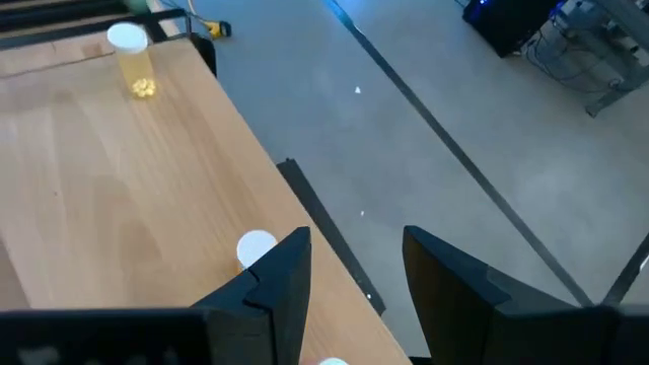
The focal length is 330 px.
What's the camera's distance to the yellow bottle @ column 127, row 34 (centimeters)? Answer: 25.3cm
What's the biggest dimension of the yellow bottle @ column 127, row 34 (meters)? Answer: 0.063m
